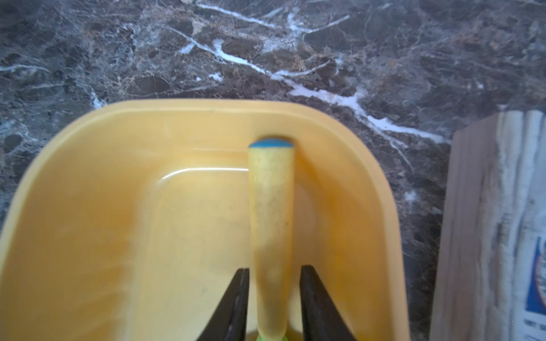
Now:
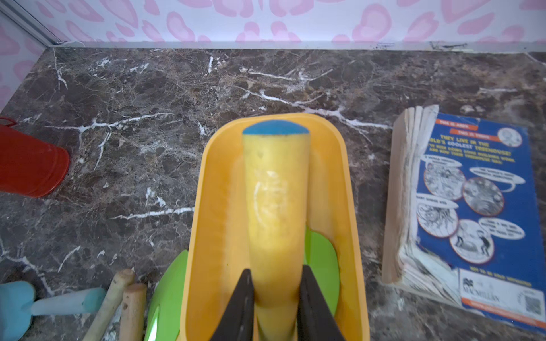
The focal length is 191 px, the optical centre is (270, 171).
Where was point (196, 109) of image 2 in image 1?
[92, 66]
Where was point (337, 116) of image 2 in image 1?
[353, 107]
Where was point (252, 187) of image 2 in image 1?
moved
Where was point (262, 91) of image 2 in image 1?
[218, 44]
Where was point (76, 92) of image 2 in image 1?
out of view
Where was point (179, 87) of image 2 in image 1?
[65, 19]
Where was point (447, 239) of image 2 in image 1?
out of view
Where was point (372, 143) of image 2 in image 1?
[412, 170]
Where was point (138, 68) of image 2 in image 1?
out of view
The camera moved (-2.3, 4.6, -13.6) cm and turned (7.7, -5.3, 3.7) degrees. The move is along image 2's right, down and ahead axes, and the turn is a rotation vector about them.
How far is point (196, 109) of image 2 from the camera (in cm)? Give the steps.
Match in image 1: (92, 66)
Lens distortion: small, but non-square pixels can throw off triangulation
Depth by eye ≈ 34.1 cm
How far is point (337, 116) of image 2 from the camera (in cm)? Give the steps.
Match in image 1: (353, 107)
Lens distortion: small
Corrected for the turn = (353, 107) rotated by (-7.7, 5.3, -3.7) degrees = (368, 127)
Parallax in x = 368 − 337 = 31 px
Pixels from centre = 368 − 270 = 98 px
Depth = (focal length × move right − pixels from centre × move ahead) ÷ parallax = (191 × (-2.3) − 98 × (-13.6)) ÷ 31 = (-439.3 − (-1332.8)) ÷ 31 = 893.5 ÷ 31 = 28.8 cm
